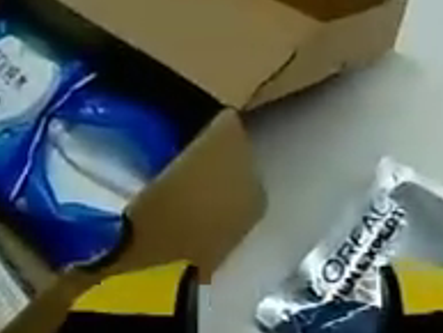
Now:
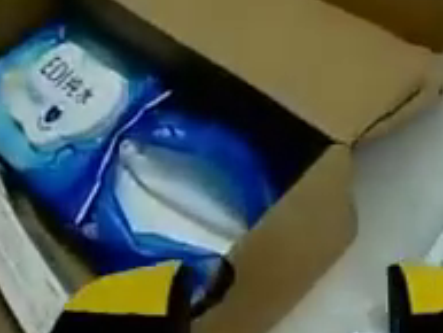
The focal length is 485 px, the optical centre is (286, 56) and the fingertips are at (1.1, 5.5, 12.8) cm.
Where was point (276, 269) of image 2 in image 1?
[179, 230]
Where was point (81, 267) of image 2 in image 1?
[13, 237]
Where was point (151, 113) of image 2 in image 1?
[78, 94]
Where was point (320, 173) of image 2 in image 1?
[213, 138]
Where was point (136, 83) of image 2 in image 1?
[65, 68]
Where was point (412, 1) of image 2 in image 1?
out of view
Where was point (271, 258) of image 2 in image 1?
[171, 219]
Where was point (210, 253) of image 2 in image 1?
[116, 216]
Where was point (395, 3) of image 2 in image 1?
out of view
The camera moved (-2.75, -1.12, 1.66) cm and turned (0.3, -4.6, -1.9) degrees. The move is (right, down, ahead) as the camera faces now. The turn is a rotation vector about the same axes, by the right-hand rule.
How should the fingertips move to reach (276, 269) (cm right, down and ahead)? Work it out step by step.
In image 1: (179, 230)
Lens distortion: too large to triangulate
Estimated depth: about 17.7 cm
Right of the camera: about -0.4 cm
Down from the camera: about 8.4 cm
From the fingertips = (right, down, depth) - fingertips = (-0.4, 8.4, 17.7) - (1.1, 5.5, 12.8) = (-1.5, 2.9, 4.9) cm
Between the fingers? no
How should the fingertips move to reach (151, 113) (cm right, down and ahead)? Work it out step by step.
In image 1: (78, 94)
Lens distortion: too large to triangulate
Estimated depth: about 25.6 cm
Right of the camera: about -7.3 cm
Down from the camera: about 3.1 cm
From the fingertips = (right, down, depth) - fingertips = (-7.3, 3.1, 25.6) - (1.1, 5.5, 12.8) = (-8.4, -2.4, 12.8) cm
Between the fingers? no
